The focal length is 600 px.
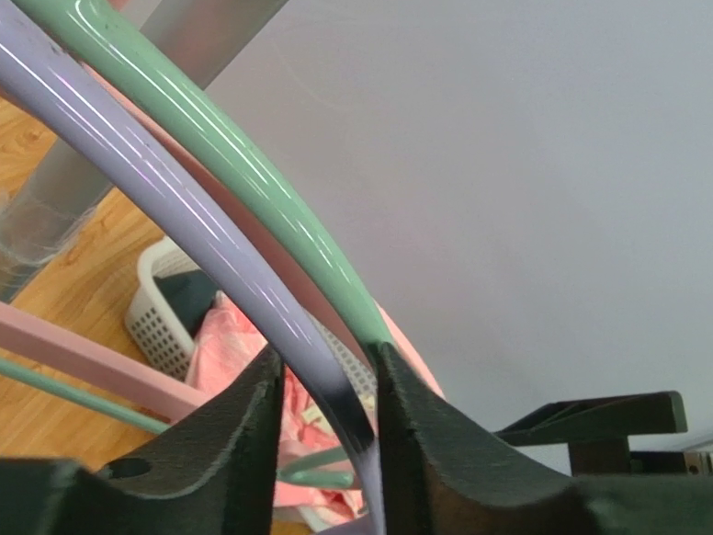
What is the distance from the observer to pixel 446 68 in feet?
2.163

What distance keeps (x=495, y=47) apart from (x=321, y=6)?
0.645ft

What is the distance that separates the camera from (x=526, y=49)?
63.1 centimetres

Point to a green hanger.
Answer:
(213, 143)

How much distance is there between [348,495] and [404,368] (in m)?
0.516

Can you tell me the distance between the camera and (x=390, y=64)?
673mm

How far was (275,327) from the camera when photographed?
0.115 m

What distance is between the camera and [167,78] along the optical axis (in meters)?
0.100

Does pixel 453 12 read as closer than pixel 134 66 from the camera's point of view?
No

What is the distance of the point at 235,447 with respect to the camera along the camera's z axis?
80 mm

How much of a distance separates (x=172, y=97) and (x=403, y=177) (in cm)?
64.1

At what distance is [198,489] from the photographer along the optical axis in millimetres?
56

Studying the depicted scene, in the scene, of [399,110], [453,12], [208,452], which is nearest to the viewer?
[208,452]

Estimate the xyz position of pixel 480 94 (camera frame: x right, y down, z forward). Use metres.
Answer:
(0.135, -0.190, 0.663)

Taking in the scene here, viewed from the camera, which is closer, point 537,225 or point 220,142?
point 220,142

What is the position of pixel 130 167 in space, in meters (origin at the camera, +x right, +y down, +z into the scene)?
(-0.037, -0.016, 0.096)

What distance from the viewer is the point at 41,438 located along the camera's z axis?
51.4 centimetres

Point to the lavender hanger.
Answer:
[137, 153]

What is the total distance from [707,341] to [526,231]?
0.258m
